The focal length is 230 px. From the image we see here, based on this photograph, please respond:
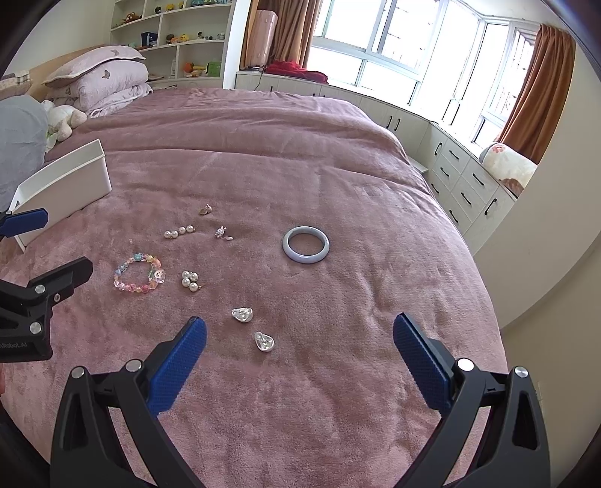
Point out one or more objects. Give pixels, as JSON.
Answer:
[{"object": "pale lavender bangle", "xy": [305, 245]}]

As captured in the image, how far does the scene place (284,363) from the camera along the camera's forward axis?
9.24 inches

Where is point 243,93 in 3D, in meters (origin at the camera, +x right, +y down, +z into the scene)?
(-0.331, -0.896, 1.074)

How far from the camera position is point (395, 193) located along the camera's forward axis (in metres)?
0.527

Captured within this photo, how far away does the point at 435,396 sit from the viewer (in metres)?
0.061

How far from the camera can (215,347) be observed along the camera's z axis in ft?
0.756

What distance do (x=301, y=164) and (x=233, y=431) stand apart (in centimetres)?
53.9

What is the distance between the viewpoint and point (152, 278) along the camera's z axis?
0.265 meters

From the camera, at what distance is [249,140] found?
1.865 feet

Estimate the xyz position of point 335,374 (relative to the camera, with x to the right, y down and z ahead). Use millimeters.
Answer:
(39, 140, 231)

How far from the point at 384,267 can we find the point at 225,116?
2.209 ft

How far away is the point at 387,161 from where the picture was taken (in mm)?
650

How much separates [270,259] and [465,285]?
0.364 m

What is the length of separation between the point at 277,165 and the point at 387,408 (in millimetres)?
516

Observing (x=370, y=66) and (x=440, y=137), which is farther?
(x=370, y=66)

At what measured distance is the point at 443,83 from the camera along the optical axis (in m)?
1.773

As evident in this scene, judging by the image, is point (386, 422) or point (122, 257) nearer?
point (386, 422)

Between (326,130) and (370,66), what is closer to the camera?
(326,130)
